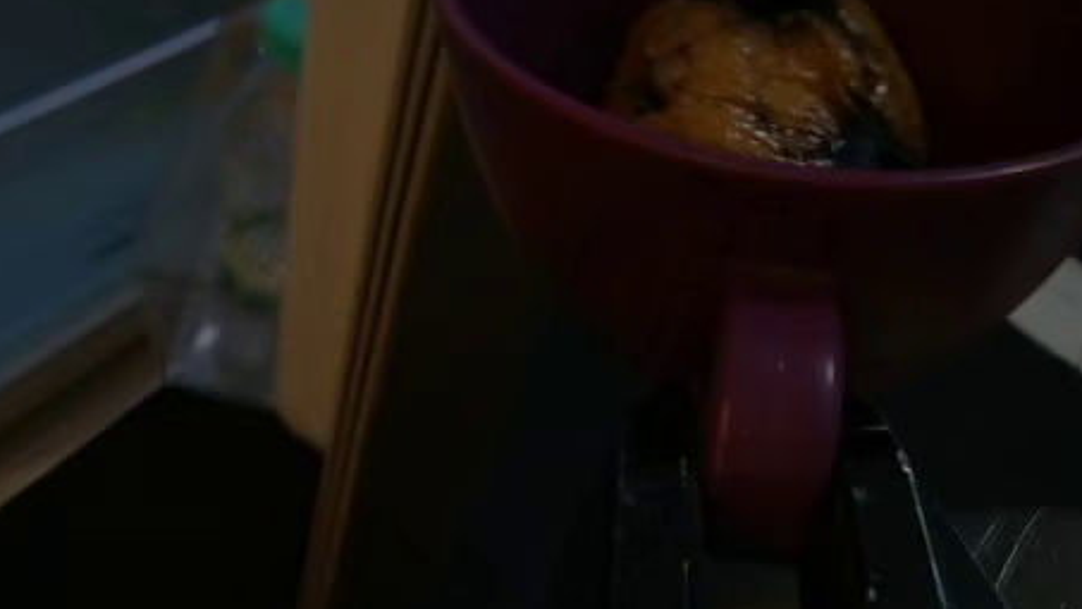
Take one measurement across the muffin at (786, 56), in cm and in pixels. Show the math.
Actual size: about 4.3 cm
Edge pixels: (622, 56), (899, 56)
Apparent size = 899 - 622 = 277 px
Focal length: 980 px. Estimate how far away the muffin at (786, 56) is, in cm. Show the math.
Depth = focal length * actual size / apparent size = 980 * 4.3 / 277 = 15.2 cm
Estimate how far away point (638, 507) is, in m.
0.082
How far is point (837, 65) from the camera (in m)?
0.144
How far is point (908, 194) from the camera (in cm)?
8.4
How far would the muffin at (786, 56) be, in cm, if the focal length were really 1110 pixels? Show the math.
Depth = focal length * actual size / apparent size = 1110 * 4.3 / 277 = 17.2 cm
